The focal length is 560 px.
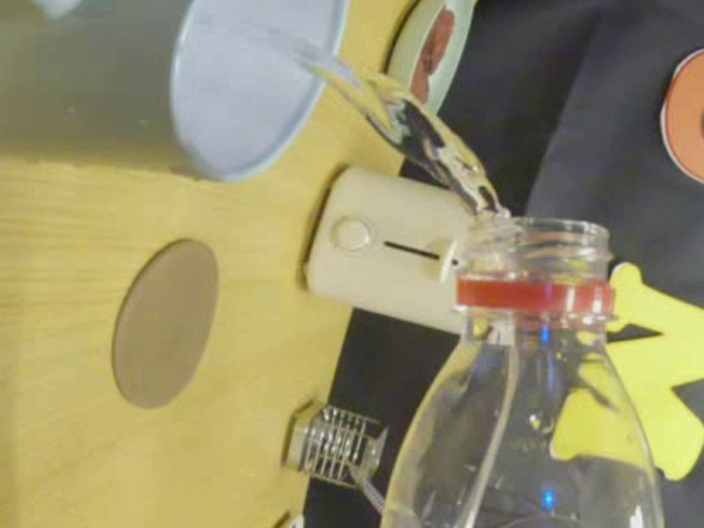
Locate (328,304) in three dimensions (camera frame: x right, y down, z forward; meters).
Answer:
(-0.025, 0.045, 0.569)

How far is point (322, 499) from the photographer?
0.860 meters

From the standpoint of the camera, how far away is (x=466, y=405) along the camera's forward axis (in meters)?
0.096

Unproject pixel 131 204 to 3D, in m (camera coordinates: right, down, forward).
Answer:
(-0.105, -0.035, 0.249)

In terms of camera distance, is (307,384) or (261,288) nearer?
(261,288)

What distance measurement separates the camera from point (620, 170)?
77.1 centimetres

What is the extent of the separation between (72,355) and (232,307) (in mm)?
155

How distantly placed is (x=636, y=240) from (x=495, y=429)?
31.39 inches

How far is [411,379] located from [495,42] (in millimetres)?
599

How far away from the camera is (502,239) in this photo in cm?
10.1

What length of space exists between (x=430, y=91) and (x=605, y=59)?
1.187 feet

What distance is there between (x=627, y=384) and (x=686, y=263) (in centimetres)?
24.7

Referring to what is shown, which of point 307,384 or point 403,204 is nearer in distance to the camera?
point 403,204

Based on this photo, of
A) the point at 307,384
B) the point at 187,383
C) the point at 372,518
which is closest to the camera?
the point at 187,383

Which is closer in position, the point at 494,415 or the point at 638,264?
the point at 494,415

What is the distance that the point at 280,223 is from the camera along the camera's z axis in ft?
1.342

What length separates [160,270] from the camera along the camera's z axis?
284mm

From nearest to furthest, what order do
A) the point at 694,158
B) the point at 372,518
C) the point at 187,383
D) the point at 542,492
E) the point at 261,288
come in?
the point at 542,492 → the point at 187,383 → the point at 261,288 → the point at 694,158 → the point at 372,518

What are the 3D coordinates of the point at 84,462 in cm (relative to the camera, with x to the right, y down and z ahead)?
(-14.8, 10.5, 25.6)

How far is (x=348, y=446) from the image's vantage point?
57.8cm

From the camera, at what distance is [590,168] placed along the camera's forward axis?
77.5 centimetres

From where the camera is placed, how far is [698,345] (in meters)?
0.774

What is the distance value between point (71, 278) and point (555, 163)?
713 millimetres
